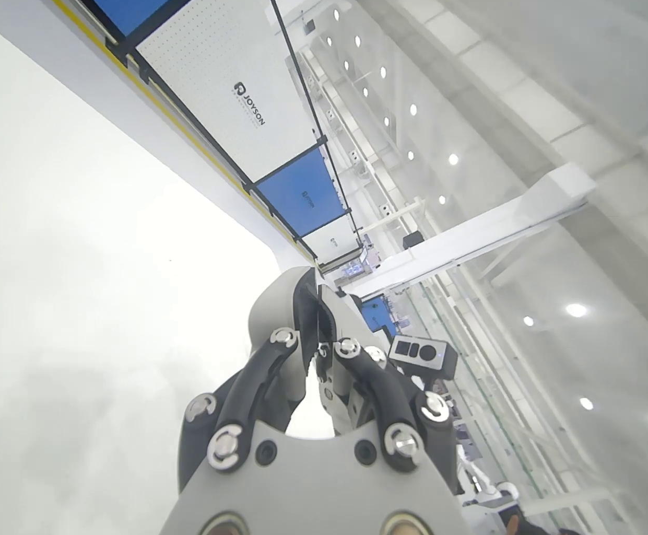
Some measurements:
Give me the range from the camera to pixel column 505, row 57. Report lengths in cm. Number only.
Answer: 281
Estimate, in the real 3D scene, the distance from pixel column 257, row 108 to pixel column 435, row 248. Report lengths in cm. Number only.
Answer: 239
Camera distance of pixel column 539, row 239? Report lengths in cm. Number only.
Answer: 312
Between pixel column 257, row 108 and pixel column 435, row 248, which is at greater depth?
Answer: pixel column 435, row 248
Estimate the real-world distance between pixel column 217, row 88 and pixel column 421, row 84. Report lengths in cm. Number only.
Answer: 348
